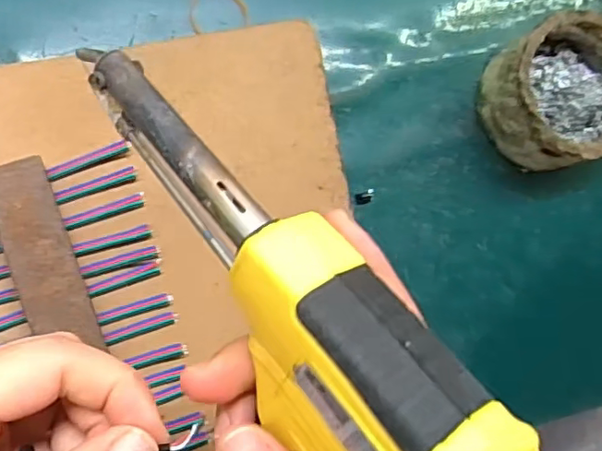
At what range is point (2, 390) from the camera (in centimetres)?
14.2

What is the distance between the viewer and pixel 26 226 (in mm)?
247

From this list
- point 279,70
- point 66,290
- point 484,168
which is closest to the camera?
point 66,290

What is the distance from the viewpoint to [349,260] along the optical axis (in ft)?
0.498

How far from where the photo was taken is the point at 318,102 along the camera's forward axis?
1.076 ft

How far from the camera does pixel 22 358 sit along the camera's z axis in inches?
5.78

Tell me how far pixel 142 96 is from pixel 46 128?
0.123 meters

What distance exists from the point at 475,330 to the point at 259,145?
0.549 ft

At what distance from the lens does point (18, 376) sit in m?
0.144

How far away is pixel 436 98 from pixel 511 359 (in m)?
0.158

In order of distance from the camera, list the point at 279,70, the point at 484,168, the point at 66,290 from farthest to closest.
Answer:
the point at 484,168
the point at 279,70
the point at 66,290

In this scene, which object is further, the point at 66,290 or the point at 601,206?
the point at 601,206

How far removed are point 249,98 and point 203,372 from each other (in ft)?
0.588

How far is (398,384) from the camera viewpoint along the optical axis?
133 mm

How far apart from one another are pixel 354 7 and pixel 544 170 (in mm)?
149

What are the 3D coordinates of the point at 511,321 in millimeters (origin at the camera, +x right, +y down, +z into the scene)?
(117, 58, 374)

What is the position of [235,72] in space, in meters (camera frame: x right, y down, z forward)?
(-0.036, -0.079, 0.309)

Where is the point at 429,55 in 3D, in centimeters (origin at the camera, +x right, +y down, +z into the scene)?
(7.0, -9.8, 37.5)

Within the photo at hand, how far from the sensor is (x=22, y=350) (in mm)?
149

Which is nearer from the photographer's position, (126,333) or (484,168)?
(126,333)

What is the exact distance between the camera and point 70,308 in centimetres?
25.0

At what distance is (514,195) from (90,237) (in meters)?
0.256
